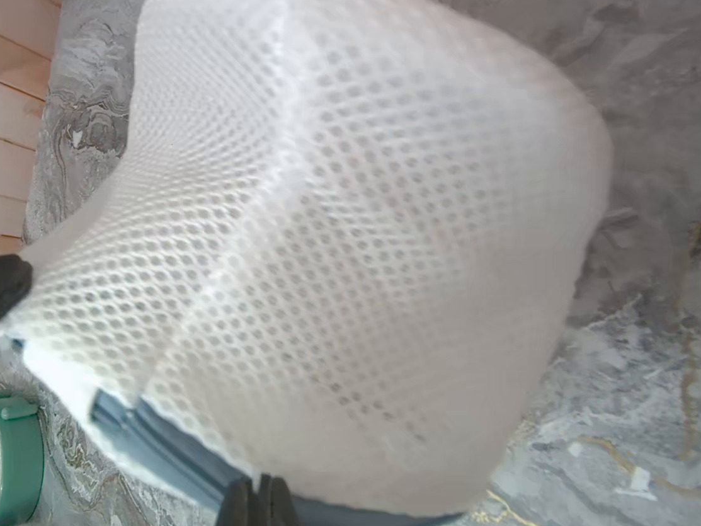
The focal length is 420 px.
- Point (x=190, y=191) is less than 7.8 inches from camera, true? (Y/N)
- Y.
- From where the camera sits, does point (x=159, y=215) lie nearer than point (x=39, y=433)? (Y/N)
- Y.
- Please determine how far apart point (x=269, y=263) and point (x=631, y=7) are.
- Approximately 7.7 inches.
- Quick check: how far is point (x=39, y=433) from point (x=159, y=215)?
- Approximately 16.8 inches.
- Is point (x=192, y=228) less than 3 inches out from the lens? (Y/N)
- N.
